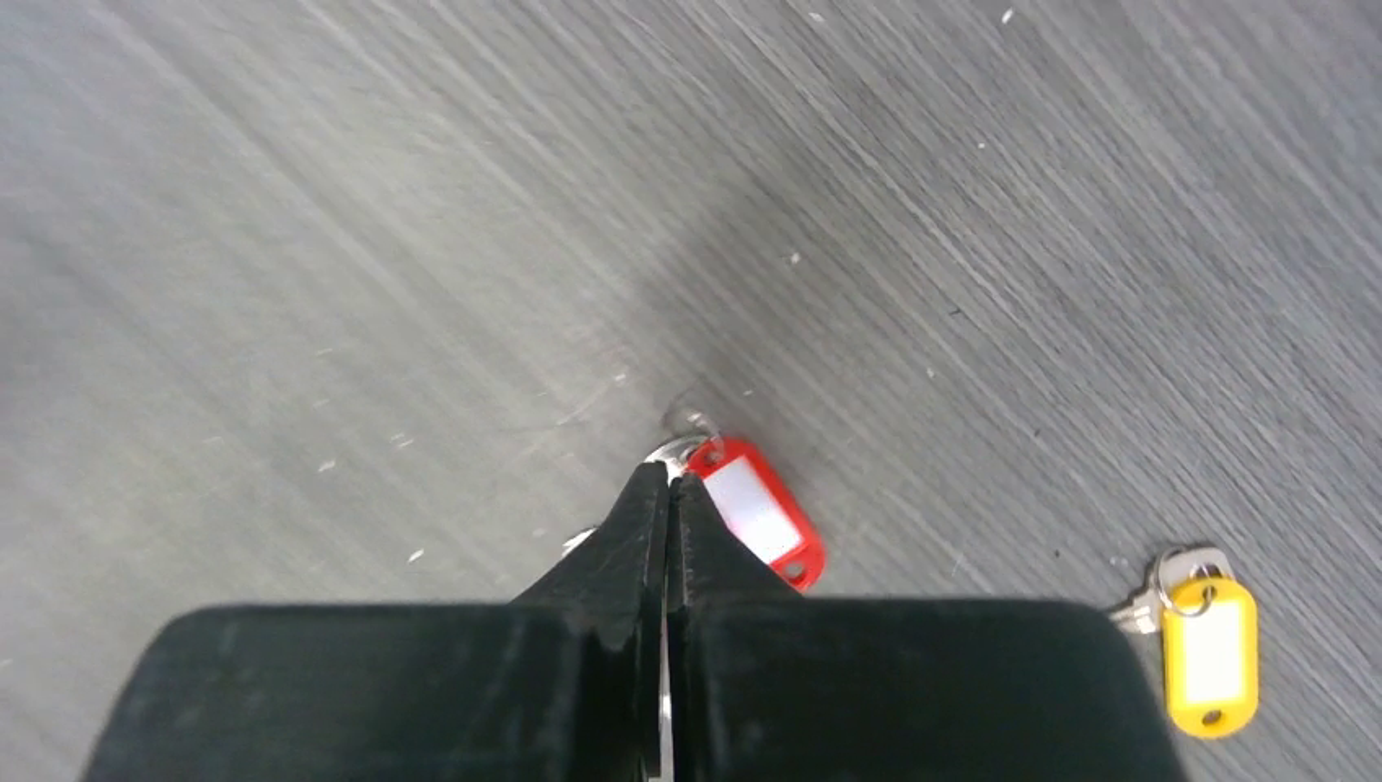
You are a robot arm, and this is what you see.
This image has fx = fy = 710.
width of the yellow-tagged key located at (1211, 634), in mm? 23mm.
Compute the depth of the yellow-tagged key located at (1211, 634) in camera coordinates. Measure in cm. 18.3cm.
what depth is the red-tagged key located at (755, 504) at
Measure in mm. 184mm.
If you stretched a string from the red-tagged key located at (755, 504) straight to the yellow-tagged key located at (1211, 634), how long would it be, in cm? 12.5cm.
